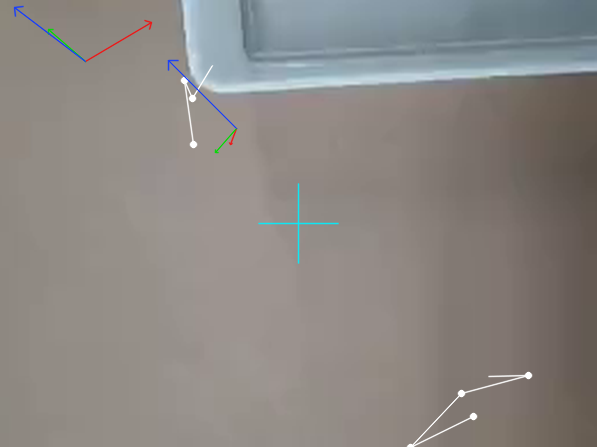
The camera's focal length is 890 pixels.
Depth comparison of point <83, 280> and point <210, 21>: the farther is point <83, 280>.
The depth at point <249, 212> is 23.3 in.
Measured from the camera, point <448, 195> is 22.6 in away.
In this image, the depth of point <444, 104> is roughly 22.2 in.
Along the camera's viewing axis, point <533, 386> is 23.2 in out.
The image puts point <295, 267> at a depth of 23.4 in.
